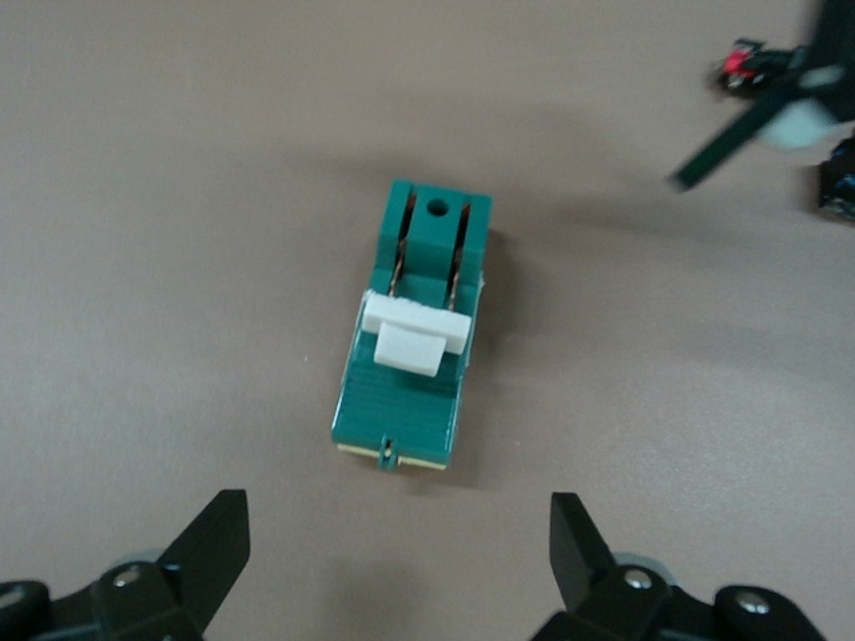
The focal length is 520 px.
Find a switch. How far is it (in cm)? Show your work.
Position in the image: (413, 334)
Endpoints: (387, 468), (439, 187)
Apparent span = √((439 − 387)² + (468 − 187)²) = 286 px
Real span ≈ 10.8 cm
Depth = focal length × real span / apparent span = 520 × 10.8 / 286 = 19.6 cm
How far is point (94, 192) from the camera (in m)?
0.249
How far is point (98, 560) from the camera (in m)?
0.183
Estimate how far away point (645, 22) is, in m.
0.331
